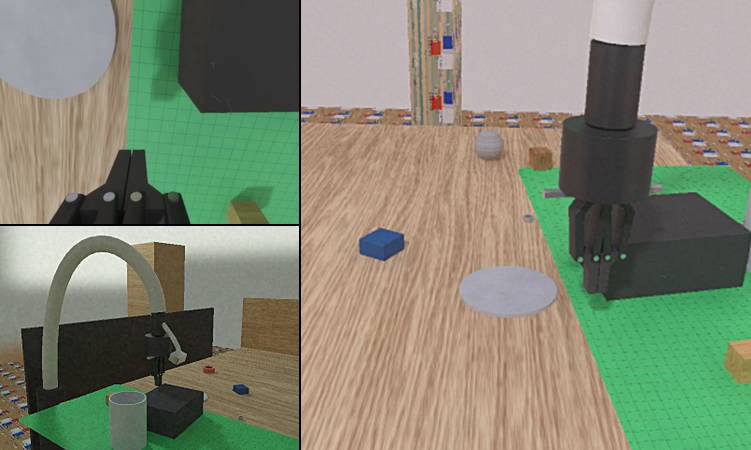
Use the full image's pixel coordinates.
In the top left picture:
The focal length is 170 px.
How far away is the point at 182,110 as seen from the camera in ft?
0.455

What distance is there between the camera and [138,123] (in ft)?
0.469

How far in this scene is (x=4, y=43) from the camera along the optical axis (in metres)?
0.117

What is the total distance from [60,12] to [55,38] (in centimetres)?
1.7

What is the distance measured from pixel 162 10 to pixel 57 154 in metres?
0.150

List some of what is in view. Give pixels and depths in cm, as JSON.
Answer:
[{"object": "cube", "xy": [245, 213], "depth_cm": 16.3}, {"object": "coaster", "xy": [55, 45], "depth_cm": 11.7}]

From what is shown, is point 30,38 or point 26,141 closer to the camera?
point 30,38

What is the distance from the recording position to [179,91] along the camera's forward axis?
5.22 inches

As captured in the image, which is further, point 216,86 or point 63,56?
point 63,56

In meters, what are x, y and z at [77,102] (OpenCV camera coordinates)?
(-0.059, -0.008, 0.137)

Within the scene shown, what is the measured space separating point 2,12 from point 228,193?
240 mm

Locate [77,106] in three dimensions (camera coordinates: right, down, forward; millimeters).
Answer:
(-59, -4, 138)

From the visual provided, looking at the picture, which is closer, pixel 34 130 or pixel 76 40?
pixel 76 40

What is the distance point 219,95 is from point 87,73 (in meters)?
0.096

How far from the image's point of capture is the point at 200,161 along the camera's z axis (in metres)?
0.158

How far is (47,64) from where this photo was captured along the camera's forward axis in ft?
0.400

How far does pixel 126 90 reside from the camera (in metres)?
0.133

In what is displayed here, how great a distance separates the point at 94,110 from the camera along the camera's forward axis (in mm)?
139
